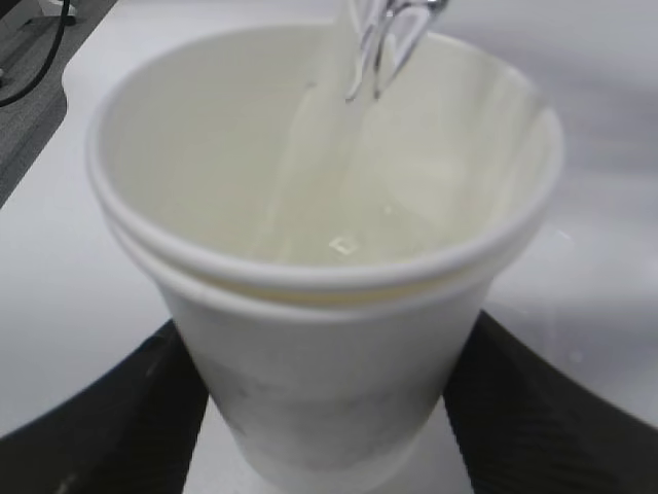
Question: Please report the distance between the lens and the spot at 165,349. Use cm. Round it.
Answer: The spot at 165,349 has a depth from the camera of 9 centimeters.

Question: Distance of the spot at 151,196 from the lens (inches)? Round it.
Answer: The spot at 151,196 lies at roughly 4 inches from the camera.

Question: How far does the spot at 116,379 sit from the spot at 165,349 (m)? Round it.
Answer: The Euclidean distance from the spot at 165,349 to the spot at 116,379 measures 0.01 meters.

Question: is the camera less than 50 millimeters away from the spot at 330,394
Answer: No.

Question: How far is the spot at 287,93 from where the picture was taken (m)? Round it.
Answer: Relative to the camera, the spot at 287,93 sits at a depth of 0.11 meters.

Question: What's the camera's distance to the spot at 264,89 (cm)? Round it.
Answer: From the viewpoint of this photo, the spot at 264,89 is 11 centimeters away.

